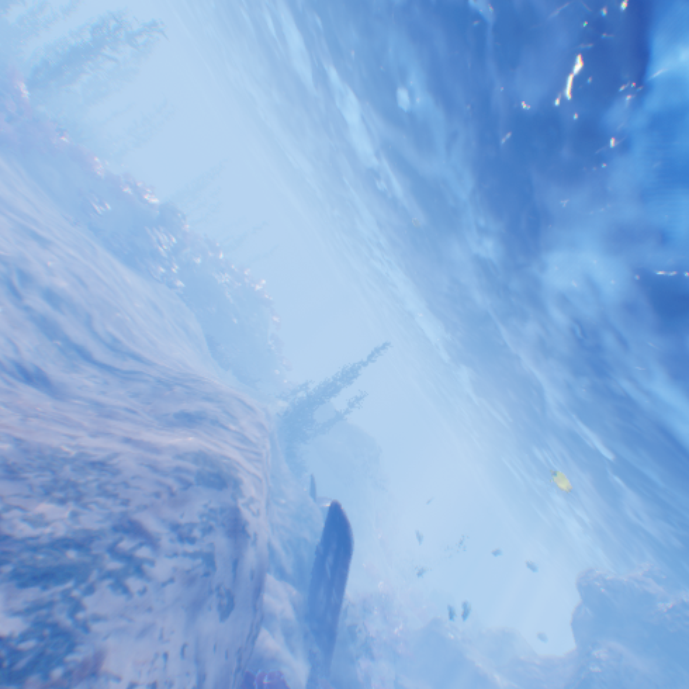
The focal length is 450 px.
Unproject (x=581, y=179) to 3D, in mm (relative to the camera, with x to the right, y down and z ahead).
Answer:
(5249, -3621, 9680)

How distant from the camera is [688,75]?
21.2 feet

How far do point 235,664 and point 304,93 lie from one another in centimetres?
2568

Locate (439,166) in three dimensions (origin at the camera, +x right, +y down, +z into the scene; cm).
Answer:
(334, -608, 1563)

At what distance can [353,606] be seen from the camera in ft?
59.0

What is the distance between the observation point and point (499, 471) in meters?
42.8

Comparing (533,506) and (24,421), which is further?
(533,506)

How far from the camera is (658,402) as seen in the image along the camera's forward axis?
11.8 metres

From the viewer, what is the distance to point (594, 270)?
36.4ft

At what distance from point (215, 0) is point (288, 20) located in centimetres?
1359

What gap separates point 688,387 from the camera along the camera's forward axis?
10282mm

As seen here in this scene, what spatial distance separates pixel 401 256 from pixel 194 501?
2222cm

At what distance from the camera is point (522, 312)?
16.4 meters

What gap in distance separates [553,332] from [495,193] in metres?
5.25

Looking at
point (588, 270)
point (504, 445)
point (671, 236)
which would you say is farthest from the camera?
point (504, 445)

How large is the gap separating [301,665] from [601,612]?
1494 cm

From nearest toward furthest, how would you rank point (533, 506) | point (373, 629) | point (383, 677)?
point (383, 677), point (373, 629), point (533, 506)

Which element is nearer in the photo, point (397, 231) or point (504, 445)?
point (397, 231)

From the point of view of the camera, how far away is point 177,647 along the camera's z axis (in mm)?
5904

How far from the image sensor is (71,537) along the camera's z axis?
18.9 ft

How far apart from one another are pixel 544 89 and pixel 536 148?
4.82 ft

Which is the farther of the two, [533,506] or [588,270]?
[533,506]

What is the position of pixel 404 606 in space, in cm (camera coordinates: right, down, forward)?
(405, 1748, 2866)
